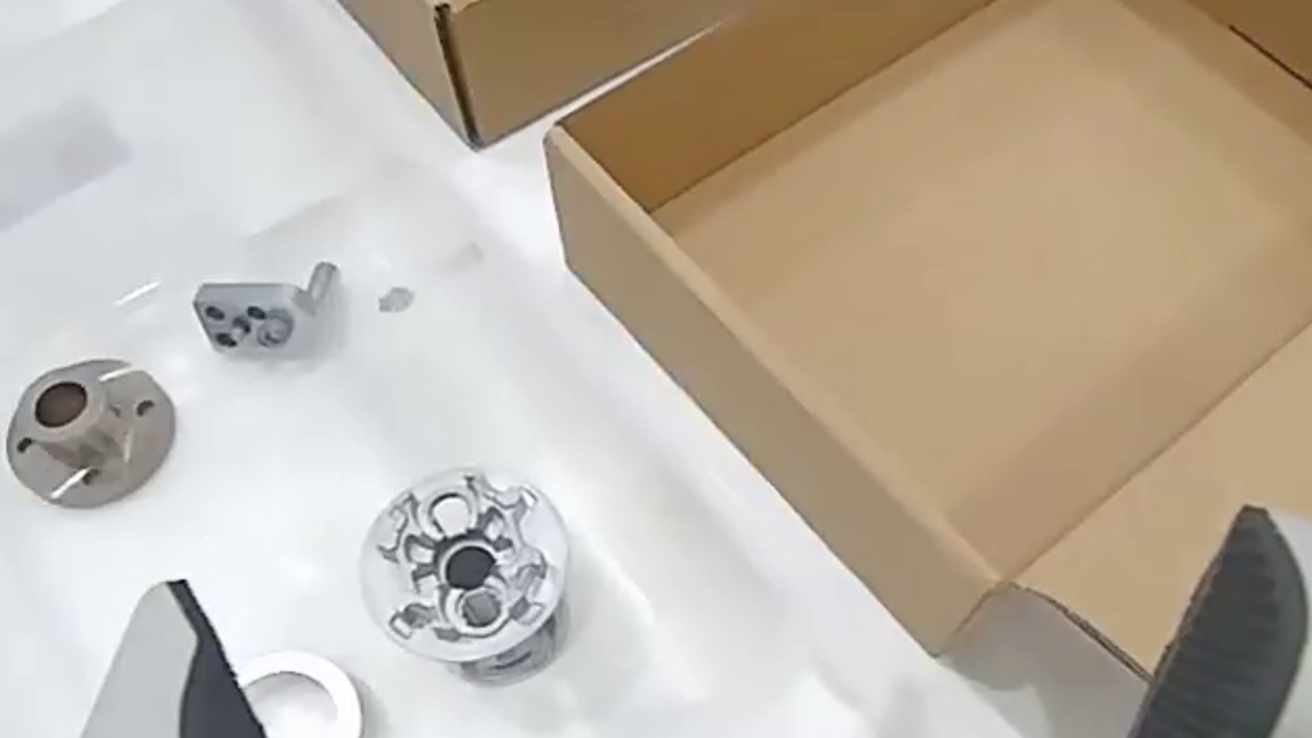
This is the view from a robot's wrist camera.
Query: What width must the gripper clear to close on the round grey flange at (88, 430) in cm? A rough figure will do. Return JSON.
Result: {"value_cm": 5}
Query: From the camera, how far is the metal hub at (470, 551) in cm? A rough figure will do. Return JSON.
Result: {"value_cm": 31}
